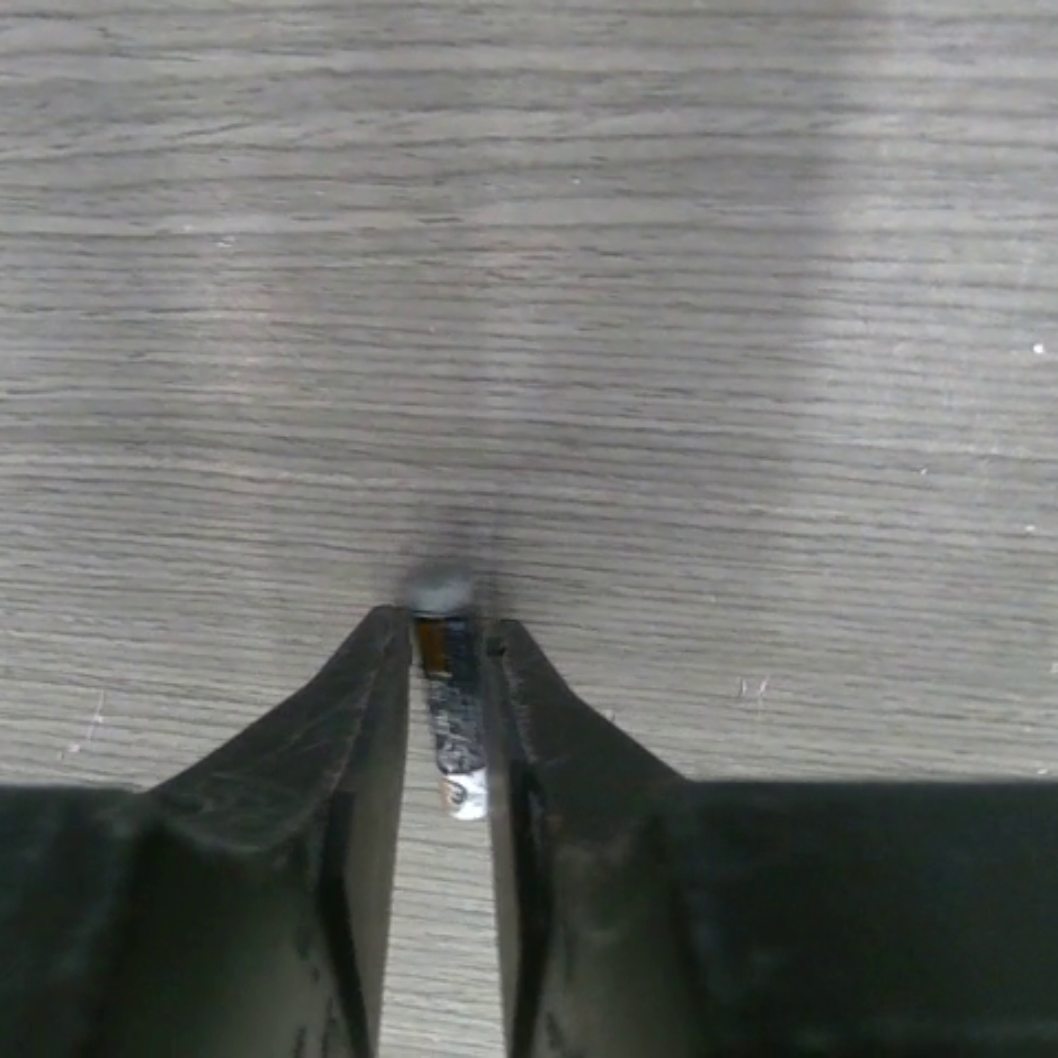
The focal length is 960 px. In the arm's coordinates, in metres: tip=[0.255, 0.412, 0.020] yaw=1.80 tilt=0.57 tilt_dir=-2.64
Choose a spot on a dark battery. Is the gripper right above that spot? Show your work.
Dark battery: pixel (448, 684)
Where the gripper would land: (445, 632)
Gap right in the picture ≈ 0.001 m
Gap up in the picture ≈ -0.008 m
Picture right, in the arm's axes = (cos(yaw), sin(yaw)) = (cos(1.80), sin(1.80)) = (-0.227, 0.974)
Picture up, in the arm's axes = (-sin(yaw), cos(yaw)) = (-0.974, -0.227)
Move = gap right × picture right + gap up × picture up = 0.001 × (-0.227, 0.974) + (-0.008) × (-0.974, -0.227) = (0.008, 0.003) m
Target = tip + move = (0.255, 0.412) + (0.008, 0.003) = (0.263, 0.415) m
Length of the move = √(0.008² + 0.003²) = 0.009 m
Lined up (within 0.02 m)? 0.009 < 0.02, so yes
